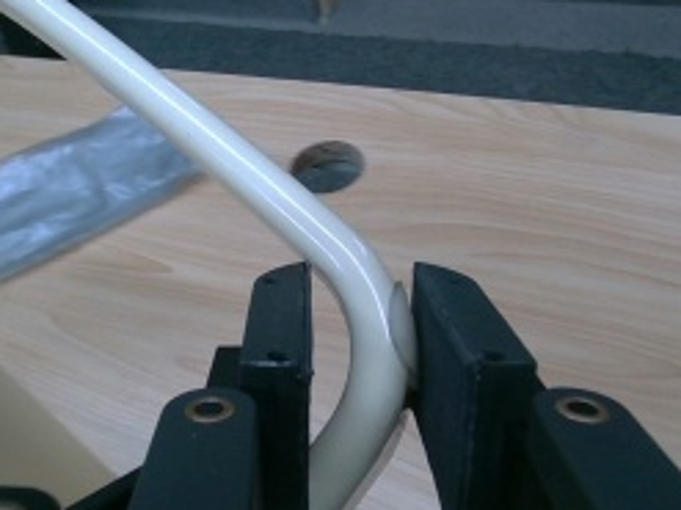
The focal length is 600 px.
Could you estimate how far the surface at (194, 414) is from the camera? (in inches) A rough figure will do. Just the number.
3
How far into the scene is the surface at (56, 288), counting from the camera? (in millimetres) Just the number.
360
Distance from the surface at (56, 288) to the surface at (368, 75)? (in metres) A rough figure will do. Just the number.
1.18
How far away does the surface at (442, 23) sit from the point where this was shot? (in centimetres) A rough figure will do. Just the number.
151
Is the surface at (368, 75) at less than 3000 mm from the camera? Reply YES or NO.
YES.
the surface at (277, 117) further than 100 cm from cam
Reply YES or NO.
NO.
